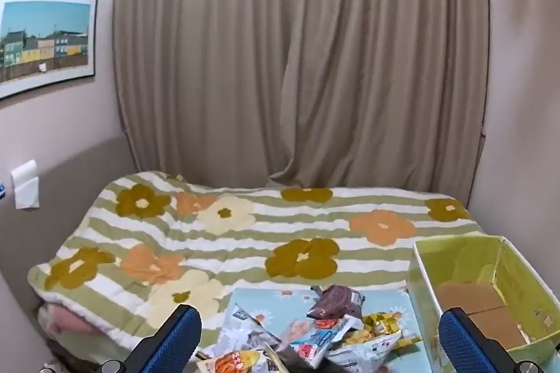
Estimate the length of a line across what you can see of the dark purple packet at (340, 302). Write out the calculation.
Actual size ≈ 9.3 cm
Edges: (315, 302), (363, 302)
Apparent size = 363 - 315 = 48 px
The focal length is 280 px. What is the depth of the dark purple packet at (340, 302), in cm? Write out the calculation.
Depth = focal length * actual size / apparent size = 280 * 9.3 / 48 = 54.2 cm
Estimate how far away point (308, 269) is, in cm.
97.7
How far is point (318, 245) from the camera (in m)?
1.099
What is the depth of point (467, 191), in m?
1.571
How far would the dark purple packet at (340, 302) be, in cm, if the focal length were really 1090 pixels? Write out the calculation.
Depth = focal length * actual size / apparent size = 1090 * 9.3 / 48 = 211.2 cm
